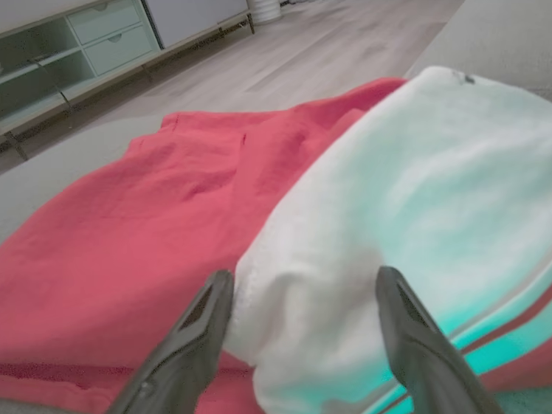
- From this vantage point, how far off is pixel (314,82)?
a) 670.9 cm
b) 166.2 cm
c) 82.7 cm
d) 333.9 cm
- b
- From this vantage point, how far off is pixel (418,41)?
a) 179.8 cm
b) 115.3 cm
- a
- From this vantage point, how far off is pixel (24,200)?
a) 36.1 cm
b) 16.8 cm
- a
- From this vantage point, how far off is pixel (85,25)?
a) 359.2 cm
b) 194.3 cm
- b
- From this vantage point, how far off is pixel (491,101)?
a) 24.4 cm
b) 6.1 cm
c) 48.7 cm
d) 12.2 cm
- d
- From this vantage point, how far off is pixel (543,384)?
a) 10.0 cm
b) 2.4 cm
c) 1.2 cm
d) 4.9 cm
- a
